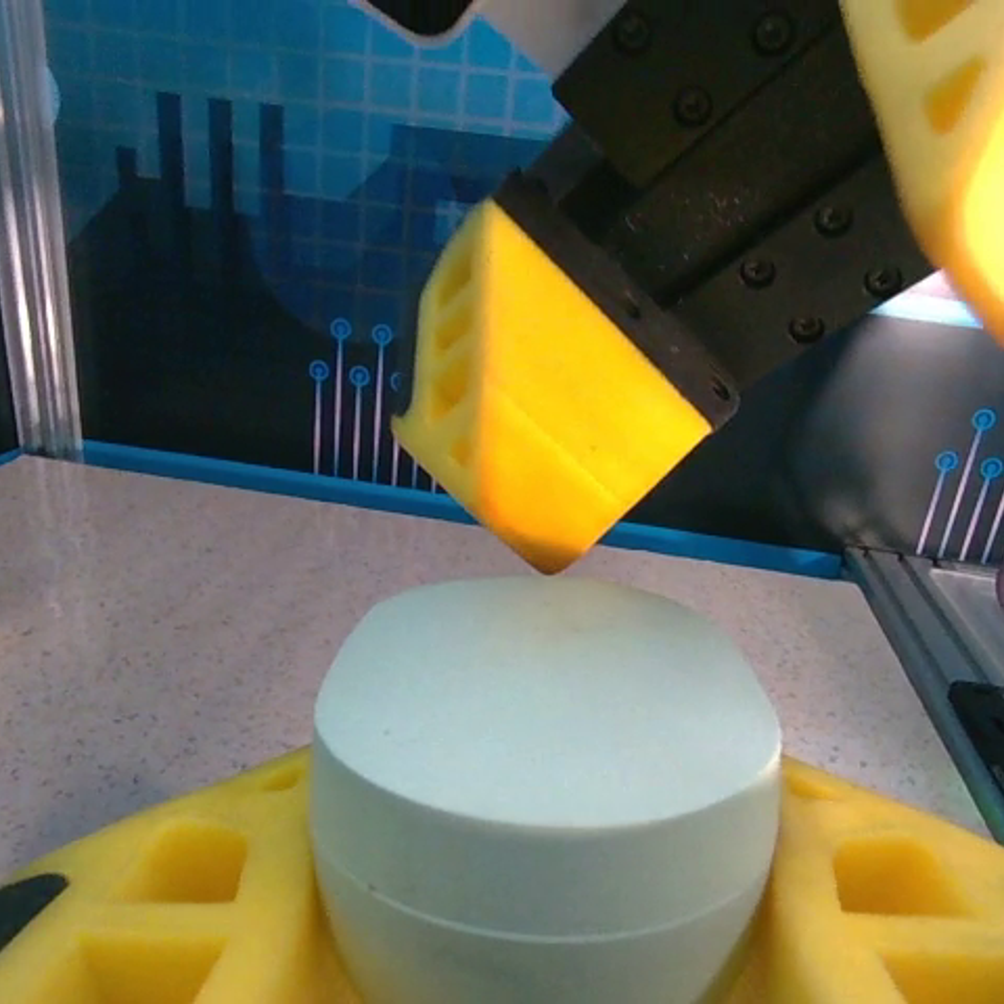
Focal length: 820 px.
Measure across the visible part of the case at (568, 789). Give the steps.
Actual span ~ 3.8 cm
Edges: (312, 789), (779, 789)
Apparent span = 779 - 312 = 467 px
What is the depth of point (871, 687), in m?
0.498
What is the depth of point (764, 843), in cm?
6.4
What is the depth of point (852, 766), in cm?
42.5
